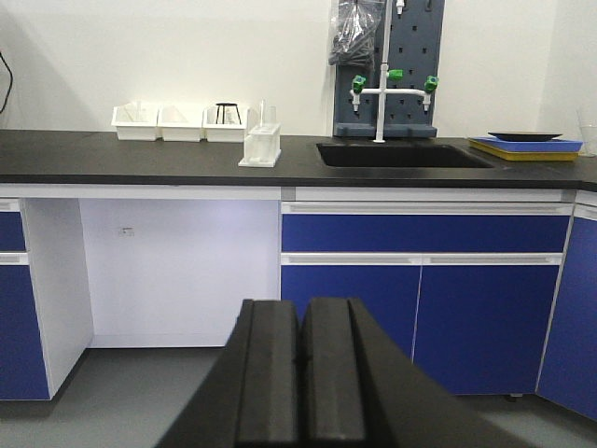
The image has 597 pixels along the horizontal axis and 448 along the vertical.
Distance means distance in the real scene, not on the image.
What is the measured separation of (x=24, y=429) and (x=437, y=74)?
1830 mm

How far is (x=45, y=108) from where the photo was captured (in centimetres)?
183.4

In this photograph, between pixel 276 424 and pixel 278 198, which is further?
pixel 278 198

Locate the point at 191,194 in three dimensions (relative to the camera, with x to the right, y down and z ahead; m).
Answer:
(-0.270, -0.038, 1.169)

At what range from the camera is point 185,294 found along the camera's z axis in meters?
1.650

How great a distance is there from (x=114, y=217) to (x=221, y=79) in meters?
0.676

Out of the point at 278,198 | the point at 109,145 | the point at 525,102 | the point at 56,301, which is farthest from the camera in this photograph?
the point at 525,102

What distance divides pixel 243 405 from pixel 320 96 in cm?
184.5

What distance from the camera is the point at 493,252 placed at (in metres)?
1.273

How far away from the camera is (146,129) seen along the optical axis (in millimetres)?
1646

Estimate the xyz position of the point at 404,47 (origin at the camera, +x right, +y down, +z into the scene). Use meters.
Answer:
(0.406, -0.623, 1.781)

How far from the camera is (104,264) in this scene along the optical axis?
1.603 metres

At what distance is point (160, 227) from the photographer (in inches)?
61.87

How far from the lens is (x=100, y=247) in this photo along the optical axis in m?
1.583

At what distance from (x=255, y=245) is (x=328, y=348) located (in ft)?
4.994

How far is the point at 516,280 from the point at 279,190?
2.318ft

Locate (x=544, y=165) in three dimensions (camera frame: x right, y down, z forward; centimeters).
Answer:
(72.4, -13.0, 137.5)

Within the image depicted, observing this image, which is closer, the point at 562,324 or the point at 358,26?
the point at 562,324

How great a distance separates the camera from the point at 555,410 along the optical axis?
140.0cm

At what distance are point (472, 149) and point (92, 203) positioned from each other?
1.305 m

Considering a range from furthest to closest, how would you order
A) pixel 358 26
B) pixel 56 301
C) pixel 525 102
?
1. pixel 525 102
2. pixel 358 26
3. pixel 56 301

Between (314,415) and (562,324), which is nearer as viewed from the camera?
(314,415)

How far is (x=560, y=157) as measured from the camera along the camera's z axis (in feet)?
4.721
